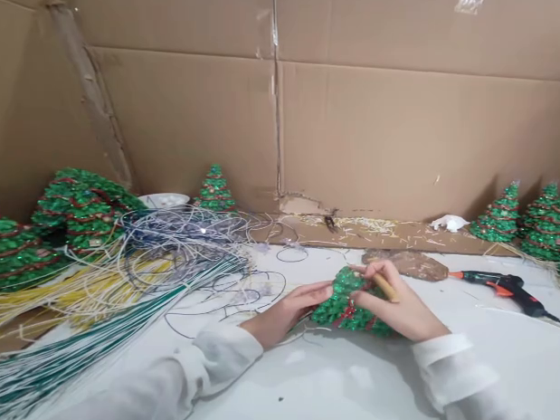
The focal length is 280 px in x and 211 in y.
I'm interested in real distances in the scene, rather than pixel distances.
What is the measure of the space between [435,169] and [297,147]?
1.086 ft

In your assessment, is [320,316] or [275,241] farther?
[275,241]

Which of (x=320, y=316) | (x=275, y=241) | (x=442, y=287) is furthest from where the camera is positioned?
(x=275, y=241)

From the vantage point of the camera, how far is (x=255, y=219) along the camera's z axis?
0.72 metres

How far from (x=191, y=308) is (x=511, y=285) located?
49.7 cm

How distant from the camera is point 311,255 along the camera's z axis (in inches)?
21.88

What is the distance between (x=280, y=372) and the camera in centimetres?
31.9

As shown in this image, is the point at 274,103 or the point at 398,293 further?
the point at 274,103

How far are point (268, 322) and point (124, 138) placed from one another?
63.4 cm

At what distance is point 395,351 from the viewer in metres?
0.32

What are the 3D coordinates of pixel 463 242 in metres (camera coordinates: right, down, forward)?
(0.413, 0.098, 0.571)

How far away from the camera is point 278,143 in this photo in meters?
0.66

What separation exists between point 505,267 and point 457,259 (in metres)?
0.09

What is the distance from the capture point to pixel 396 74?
1.740 feet

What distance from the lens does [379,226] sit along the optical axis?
0.67 meters

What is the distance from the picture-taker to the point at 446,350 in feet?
0.77

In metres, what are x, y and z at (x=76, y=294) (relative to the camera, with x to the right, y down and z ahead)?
(-0.260, 0.150, 0.445)

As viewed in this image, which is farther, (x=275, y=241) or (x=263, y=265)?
(x=275, y=241)

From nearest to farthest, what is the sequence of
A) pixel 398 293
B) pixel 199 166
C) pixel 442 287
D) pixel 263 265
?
1. pixel 398 293
2. pixel 442 287
3. pixel 263 265
4. pixel 199 166

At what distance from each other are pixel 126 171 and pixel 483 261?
0.83 metres

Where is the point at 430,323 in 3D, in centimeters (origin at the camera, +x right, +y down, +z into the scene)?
(15.1, 15.3, 25.9)

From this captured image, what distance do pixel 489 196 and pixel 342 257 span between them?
439 millimetres

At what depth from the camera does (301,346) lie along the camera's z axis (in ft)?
1.14
